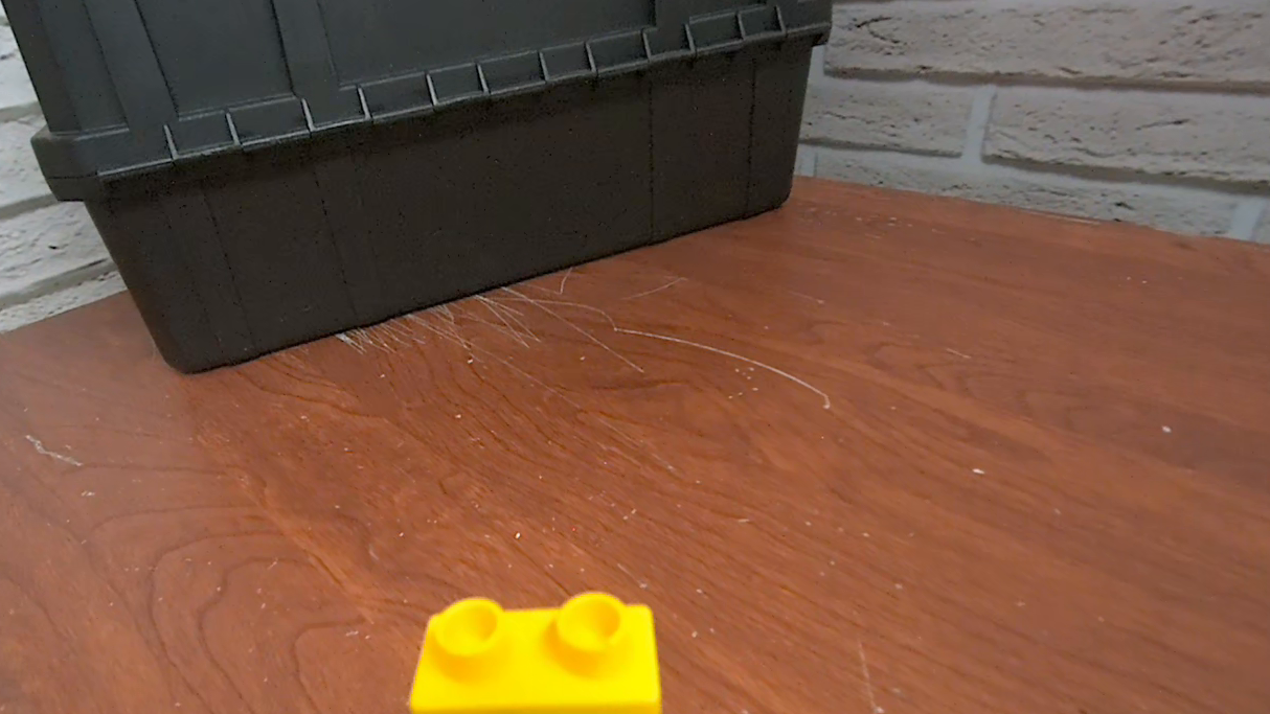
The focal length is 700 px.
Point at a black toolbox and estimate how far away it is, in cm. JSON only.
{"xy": [392, 97], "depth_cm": 33.3}
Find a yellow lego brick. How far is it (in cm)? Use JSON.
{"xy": [539, 686], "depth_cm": 8.0}
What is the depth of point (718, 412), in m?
0.29
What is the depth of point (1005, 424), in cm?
26.2
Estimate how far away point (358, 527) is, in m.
0.26
